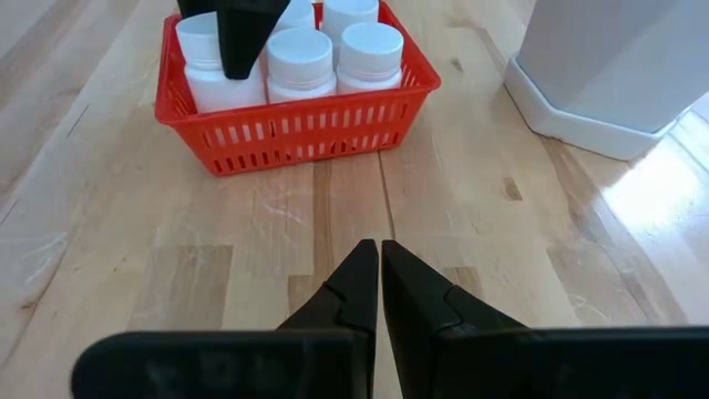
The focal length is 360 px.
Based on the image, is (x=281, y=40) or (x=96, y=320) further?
(x=281, y=40)

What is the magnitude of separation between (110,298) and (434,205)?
0.183 meters

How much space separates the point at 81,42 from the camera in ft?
1.039

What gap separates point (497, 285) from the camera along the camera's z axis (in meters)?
0.192

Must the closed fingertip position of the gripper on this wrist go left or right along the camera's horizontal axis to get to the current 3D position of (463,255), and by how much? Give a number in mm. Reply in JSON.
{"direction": "right", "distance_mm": 52}

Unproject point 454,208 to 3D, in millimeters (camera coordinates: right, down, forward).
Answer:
(63, 6, 223)

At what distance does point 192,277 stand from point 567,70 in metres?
0.261

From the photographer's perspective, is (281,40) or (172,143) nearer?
(281,40)

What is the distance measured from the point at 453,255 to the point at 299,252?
0.086m

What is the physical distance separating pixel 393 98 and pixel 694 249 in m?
0.199

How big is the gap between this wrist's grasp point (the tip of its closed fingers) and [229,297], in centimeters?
10.6

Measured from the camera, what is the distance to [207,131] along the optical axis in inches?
7.53

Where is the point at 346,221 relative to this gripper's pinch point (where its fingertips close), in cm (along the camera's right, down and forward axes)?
(-1.4, -0.6, 10.4)

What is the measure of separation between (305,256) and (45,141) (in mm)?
199

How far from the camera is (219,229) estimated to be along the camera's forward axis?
205 millimetres

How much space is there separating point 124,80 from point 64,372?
0.730 ft

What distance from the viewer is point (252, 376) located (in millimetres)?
34

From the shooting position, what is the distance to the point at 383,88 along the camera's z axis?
8.19 inches

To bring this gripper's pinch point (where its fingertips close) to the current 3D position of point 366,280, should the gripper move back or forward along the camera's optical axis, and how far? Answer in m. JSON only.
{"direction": "back", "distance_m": 0.032}

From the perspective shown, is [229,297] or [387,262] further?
[229,297]

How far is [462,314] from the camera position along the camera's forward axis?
64 mm

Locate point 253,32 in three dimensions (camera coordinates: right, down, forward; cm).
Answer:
(-4.8, -8.1, 17.4)

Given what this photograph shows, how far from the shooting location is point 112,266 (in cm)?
18.7

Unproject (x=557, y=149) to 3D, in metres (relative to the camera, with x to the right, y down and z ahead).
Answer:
(0.150, -0.036, 0.261)

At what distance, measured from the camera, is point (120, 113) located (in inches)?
10.31

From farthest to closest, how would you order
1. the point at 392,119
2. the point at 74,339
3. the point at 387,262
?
the point at 392,119 → the point at 74,339 → the point at 387,262

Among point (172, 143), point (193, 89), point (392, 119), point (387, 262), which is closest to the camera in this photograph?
point (387, 262)
